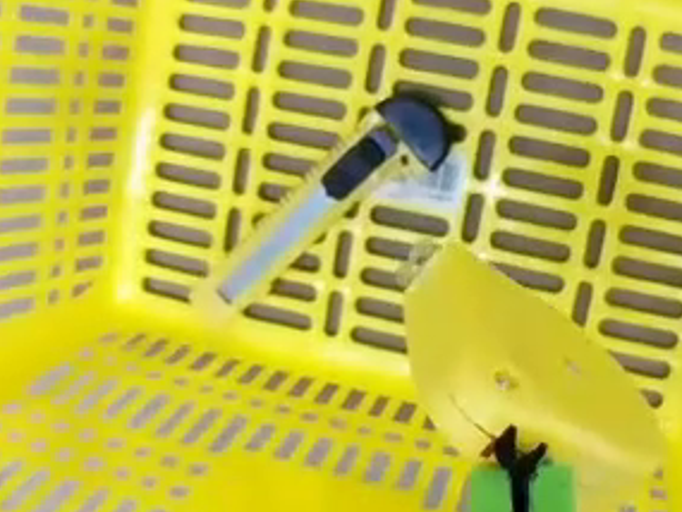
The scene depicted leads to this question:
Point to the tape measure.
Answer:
(522,367)

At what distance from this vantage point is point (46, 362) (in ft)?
1.186

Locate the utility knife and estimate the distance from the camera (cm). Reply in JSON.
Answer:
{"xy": [331, 197], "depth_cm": 37.3}

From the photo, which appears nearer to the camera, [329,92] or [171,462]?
[171,462]

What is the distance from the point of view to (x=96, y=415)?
332mm

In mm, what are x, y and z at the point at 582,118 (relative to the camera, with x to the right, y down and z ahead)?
(100, -58, 349)

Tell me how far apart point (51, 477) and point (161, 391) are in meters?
0.076

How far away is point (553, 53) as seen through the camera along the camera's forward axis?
1.145 feet

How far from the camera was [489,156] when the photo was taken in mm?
362

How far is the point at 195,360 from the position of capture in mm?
387

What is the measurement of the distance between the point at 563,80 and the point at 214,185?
0.165 m

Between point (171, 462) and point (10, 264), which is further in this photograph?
point (10, 264)

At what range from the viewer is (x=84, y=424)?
32.3 centimetres

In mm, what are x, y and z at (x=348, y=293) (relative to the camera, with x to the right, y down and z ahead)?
(3, 17, 388)

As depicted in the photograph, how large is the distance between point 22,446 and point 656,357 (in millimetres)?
260

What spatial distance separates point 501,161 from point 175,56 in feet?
0.523

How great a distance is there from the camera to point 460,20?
14.04 inches

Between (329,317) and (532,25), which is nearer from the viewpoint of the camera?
(532,25)

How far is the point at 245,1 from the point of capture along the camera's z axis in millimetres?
383
